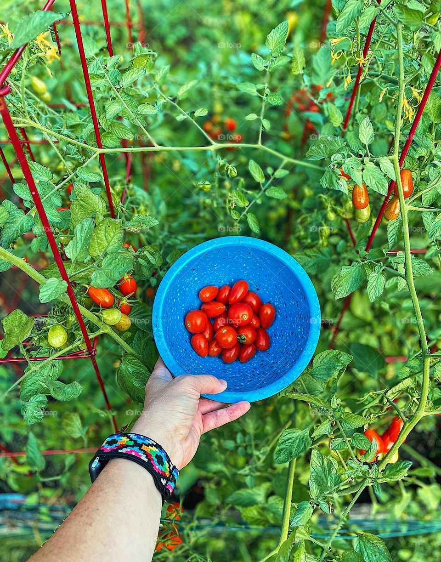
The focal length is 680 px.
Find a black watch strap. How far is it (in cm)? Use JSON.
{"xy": [140, 456], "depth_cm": 50.9}
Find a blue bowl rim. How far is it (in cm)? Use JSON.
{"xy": [300, 278], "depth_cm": 60.7}
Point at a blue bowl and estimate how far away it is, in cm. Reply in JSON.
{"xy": [268, 286], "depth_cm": 67.4}
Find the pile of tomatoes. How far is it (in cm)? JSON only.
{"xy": [229, 322], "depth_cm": 66.1}
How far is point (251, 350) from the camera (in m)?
0.658
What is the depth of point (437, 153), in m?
0.560
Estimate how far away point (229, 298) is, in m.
0.668
